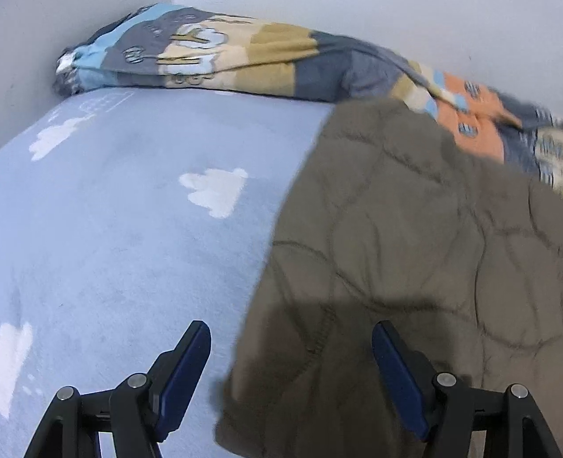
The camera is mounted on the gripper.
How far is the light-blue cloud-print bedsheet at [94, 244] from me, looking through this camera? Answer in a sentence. The camera sees the light-blue cloud-print bedsheet at [94, 244] at a depth of 8.9 in.
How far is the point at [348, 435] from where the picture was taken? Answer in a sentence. Relative to the camera, the point at [348, 435] sits at a depth of 3.6 in.
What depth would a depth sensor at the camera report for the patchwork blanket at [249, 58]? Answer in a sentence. From the lens, the patchwork blanket at [249, 58] is about 17.2 in away.
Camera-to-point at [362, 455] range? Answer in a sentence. In camera coordinates, the point at [362, 455] has a depth of 3.4 in.
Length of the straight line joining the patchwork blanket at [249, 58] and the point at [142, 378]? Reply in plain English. Straight-line distance, the patchwork blanket at [249, 58] to the point at [142, 378]: 20.5 in.
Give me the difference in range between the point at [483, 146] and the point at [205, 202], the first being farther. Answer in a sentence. With the point at [205, 202] set to zero depth, the point at [483, 146] sits at 4.7 in.
